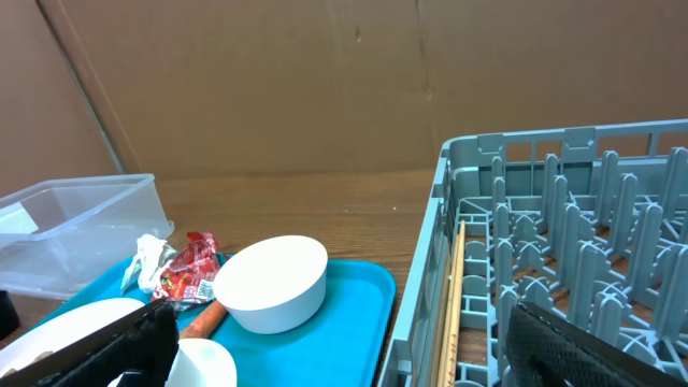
Sorting the image centre and the crinkled red wrapper by x descending, which comes first, the centre or the object? -> The centre
If the two vertical halves of the frame changed places, would the crinkled red wrapper be found to the left of the centre line? -> No
